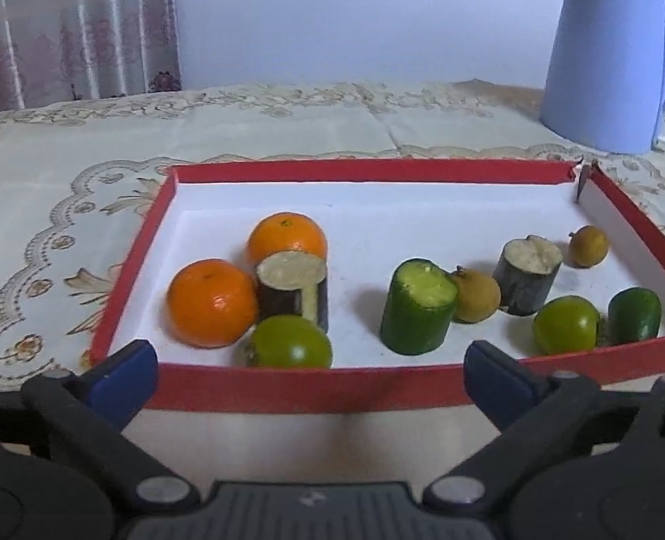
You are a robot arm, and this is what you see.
Find the distance between the dark green fruit at (634, 313) and the camera. Use a full sentence. -> Along the camera's viewing axis, the dark green fruit at (634, 313) is 226 millimetres out.
So which is further, the red tray at (298, 385) or point (69, 289)? Use a full sentence. -> Comparing the red tray at (298, 385) with point (69, 289), the object at greater depth is point (69, 289).
Which one is closer up, the light blue kettle at (616, 52) or point (255, 197)? Use a full sentence. -> From the camera's viewpoint, the closer of the light blue kettle at (616, 52) and point (255, 197) is point (255, 197).
Which is more close to camera, point (429, 316) or point (559, 283)? Use a full sentence. -> For point (429, 316) versus point (559, 283), closer to the camera is point (429, 316).
Of point (143, 158) and point (372, 1), which sits deeper in the scene? Use a full sentence. -> Looking at point (143, 158) and point (372, 1), the one further back is point (372, 1).
